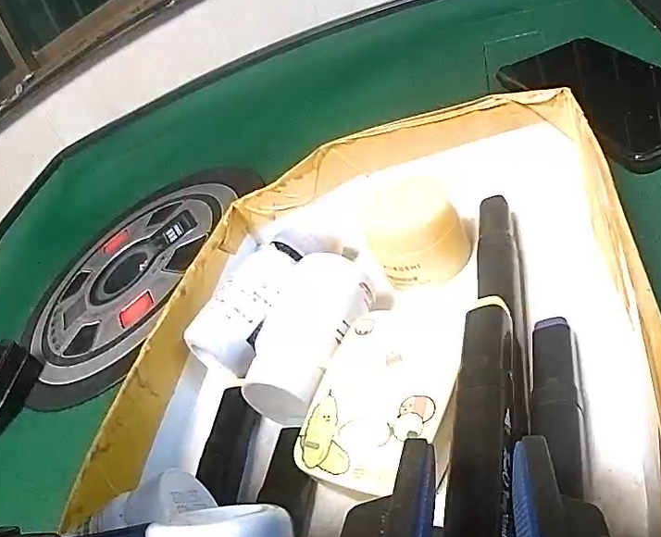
Range to the black marker at <475, 521>?
Answer:
about 107 millimeters
Looking at this photo, what's the depth of the phone at <623, 105>?
Answer:
about 259 millimeters
Estimate how far the spot at pixel <617, 45> lies from the spot at pixel <8, 495> in the physical scene.
Answer:
about 475 millimeters
Of the spot at pixel <53, 256> and the spot at pixel <163, 359>, is the latter farther from the camera? (yes/no)
Answer:
no
Given the spot at pixel <608, 506> and the spot at pixel <361, 6>, return the one farther from the camera.
Answer:
the spot at pixel <361, 6>
